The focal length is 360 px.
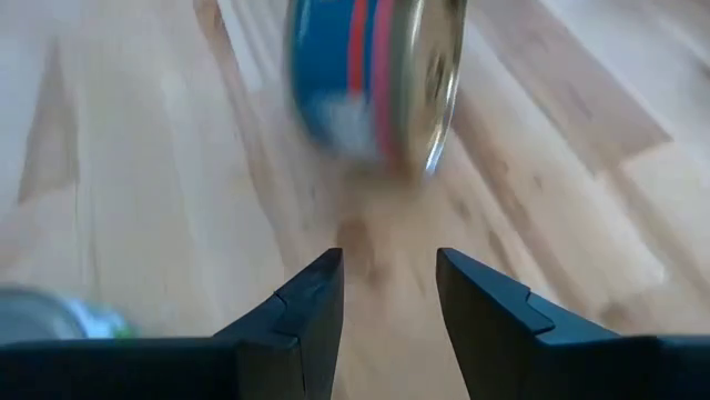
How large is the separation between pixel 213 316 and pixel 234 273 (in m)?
0.018

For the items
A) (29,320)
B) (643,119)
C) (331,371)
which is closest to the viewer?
(331,371)

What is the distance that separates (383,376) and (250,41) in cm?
19.2

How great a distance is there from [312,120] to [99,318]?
105 mm

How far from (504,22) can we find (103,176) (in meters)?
0.229

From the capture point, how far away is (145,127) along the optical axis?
0.192 meters

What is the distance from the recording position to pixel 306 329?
6.1 centimetres

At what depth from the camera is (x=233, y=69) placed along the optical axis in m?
0.204

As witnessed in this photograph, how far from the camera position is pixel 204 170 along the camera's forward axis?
17.7cm

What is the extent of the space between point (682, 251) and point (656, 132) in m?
0.057

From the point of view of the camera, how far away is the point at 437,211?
158 millimetres

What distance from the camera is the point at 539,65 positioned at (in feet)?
0.615

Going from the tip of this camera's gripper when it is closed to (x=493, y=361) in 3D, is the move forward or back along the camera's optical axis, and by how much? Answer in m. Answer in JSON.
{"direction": "back", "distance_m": 0.037}

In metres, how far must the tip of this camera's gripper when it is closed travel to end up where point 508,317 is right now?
0.047

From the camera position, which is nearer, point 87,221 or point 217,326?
point 217,326

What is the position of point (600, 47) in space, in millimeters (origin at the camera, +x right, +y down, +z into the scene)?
(127, -81, 189)

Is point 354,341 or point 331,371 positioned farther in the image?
point 354,341

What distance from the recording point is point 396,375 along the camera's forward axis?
0.132 meters

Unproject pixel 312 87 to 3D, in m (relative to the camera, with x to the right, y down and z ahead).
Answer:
(-0.016, -0.037, 0.119)

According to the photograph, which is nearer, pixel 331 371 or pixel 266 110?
pixel 331 371

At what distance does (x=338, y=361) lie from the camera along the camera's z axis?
13.6 centimetres

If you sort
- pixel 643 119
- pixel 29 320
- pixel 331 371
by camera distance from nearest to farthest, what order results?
1. pixel 331 371
2. pixel 29 320
3. pixel 643 119

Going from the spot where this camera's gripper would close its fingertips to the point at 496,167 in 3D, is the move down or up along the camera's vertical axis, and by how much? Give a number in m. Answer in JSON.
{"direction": "up", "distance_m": 0.033}

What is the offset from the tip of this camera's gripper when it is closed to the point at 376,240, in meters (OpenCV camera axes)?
(-0.004, -0.001, 0.045)

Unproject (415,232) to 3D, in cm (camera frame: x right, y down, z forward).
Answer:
(2.4, 1.4, 15.5)

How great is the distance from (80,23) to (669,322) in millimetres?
352

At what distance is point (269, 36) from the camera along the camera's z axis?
8.38 inches
